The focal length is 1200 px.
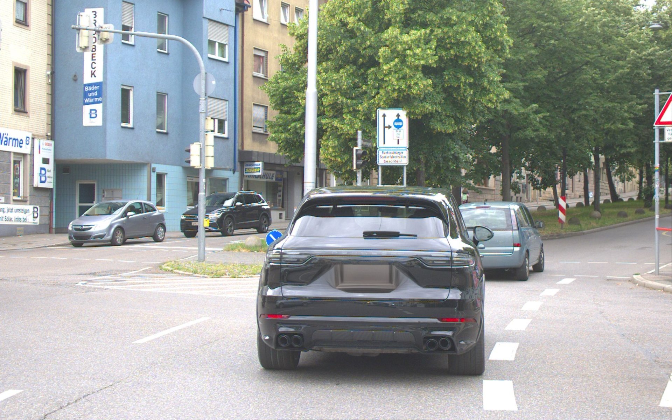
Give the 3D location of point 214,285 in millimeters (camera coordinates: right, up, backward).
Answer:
(-2284, -1513, -22912)

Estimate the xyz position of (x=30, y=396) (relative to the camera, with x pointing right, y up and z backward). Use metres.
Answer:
(-2.36, -1.47, -9.31)

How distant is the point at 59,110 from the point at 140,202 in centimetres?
882

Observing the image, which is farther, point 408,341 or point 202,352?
point 202,352

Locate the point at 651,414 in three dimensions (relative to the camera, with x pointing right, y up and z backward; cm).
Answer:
(233, -153, -881)

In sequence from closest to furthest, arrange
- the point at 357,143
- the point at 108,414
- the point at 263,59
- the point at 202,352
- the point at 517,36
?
1. the point at 108,414
2. the point at 202,352
3. the point at 357,143
4. the point at 517,36
5. the point at 263,59

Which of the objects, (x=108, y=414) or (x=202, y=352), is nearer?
(x=108, y=414)

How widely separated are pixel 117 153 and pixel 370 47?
46.5 feet

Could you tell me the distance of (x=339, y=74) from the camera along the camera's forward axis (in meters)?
36.1

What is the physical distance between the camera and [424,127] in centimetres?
3595

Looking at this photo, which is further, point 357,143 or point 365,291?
point 357,143

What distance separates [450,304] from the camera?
9.42 meters

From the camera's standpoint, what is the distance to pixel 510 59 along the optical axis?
4021 centimetres

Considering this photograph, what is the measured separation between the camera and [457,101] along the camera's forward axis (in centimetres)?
3494

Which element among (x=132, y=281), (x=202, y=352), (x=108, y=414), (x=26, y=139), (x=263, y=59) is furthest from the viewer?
(x=263, y=59)

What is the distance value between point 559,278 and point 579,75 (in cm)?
1832

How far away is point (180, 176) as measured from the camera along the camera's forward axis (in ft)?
163

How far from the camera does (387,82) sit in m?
34.9

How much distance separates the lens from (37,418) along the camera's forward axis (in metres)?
8.38

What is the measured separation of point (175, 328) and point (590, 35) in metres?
28.7

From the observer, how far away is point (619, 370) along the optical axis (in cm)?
1125

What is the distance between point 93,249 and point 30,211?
8.28m

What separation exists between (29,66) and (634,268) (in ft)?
81.7
